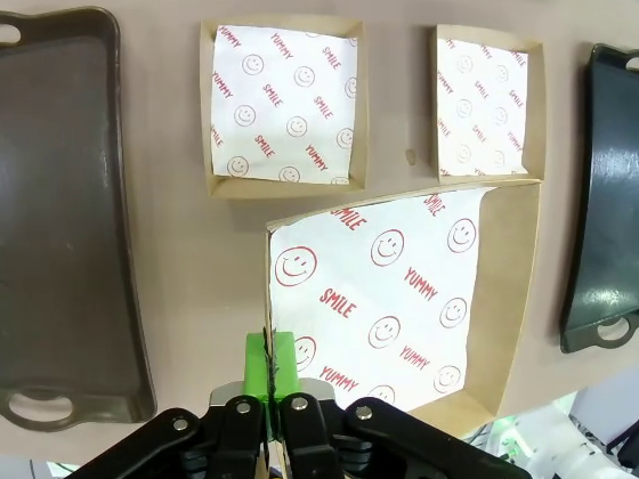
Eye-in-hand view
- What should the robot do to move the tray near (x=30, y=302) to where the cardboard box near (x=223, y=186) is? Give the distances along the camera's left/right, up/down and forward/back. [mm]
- Right by 197mm, up by 108mm, back by 10mm.
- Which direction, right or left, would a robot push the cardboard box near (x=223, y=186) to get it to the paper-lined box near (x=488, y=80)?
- Right.
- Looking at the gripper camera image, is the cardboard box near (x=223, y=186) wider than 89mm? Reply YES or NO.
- YES.
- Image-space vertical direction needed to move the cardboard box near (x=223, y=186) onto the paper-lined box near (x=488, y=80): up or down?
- Up.
